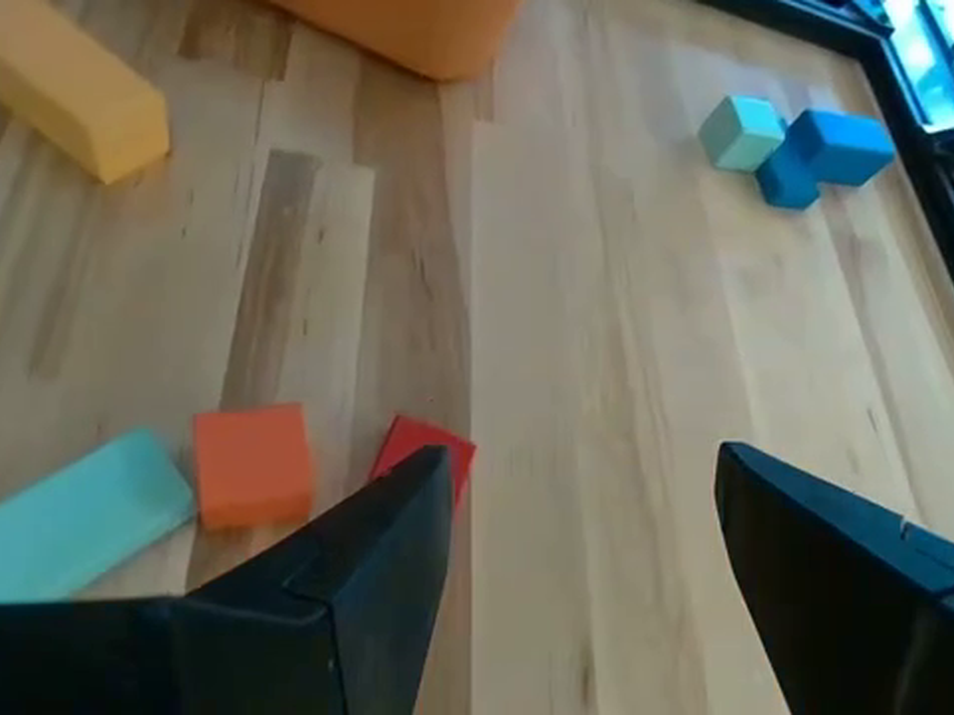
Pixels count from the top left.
If the orange cube located at (x=255, y=461) and the teal bar swapped places, on which side of the teal bar would the orange cube located at (x=255, y=461) then be in the image, right or left?
left

Held up as a printed transparency and seen from its printed side, which side of the teal bar would the orange cube located at (x=255, y=461) be on, left or right?
right

